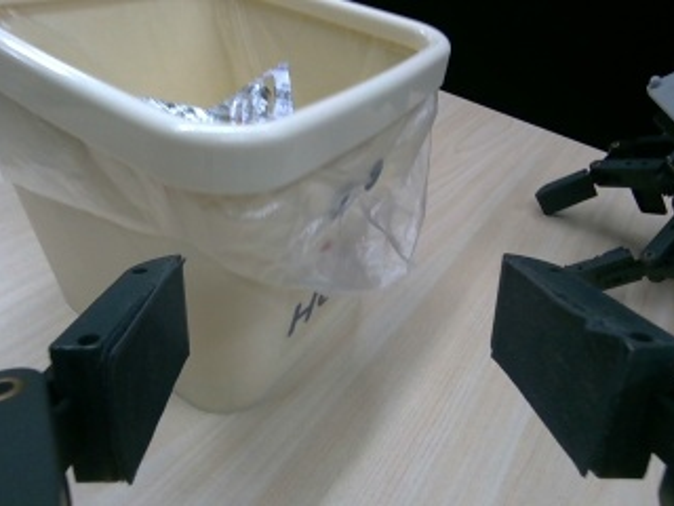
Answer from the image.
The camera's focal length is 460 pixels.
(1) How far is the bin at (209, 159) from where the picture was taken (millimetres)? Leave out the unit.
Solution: 110
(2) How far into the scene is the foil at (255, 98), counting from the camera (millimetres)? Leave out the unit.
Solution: 190
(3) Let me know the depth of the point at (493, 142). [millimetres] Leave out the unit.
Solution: 469
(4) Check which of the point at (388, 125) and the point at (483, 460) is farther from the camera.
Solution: point at (483, 460)
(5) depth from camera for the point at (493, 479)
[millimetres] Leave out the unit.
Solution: 211
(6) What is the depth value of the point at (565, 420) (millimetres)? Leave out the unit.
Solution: 80
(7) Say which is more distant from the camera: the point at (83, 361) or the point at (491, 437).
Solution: point at (491, 437)
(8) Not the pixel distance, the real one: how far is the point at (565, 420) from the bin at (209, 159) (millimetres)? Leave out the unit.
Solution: 92
